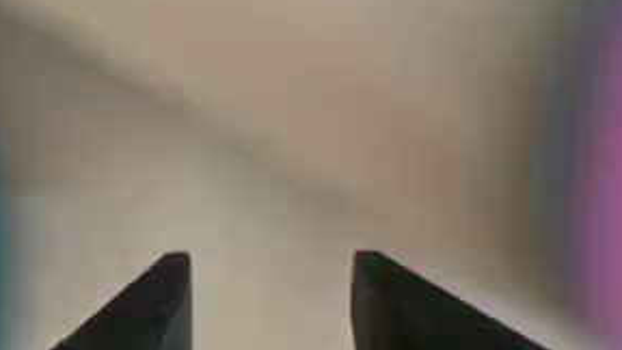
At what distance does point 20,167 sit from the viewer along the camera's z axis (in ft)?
0.67

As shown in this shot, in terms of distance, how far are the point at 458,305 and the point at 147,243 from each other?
0.15m

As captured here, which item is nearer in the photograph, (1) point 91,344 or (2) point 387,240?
(1) point 91,344

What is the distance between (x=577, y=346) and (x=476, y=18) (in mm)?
104

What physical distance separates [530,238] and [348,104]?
6.5 centimetres

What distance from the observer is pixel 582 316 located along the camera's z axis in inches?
8.38

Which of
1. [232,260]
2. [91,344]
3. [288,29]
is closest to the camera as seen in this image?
[91,344]

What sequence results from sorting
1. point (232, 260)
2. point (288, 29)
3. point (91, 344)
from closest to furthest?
point (91, 344) < point (288, 29) < point (232, 260)

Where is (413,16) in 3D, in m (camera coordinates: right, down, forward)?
(0.025, -0.040, 0.179)

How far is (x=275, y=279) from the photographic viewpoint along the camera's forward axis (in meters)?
0.24

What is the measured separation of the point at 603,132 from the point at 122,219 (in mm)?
141

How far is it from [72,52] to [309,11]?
3.06 inches

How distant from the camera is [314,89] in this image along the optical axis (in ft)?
0.58

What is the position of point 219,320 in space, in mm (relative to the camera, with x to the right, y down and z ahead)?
(-31, 49, 234)

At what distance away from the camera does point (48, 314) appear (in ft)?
0.71

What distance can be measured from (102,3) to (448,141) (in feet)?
0.31

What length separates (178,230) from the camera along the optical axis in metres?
0.22

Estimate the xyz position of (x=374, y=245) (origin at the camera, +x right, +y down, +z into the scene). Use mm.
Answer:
(21, 24, 245)

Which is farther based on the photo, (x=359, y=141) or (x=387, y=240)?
(x=387, y=240)

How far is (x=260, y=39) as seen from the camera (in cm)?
16.9

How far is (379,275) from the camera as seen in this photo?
0.325 ft

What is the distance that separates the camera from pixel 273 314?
239 millimetres

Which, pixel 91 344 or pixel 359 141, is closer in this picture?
pixel 91 344
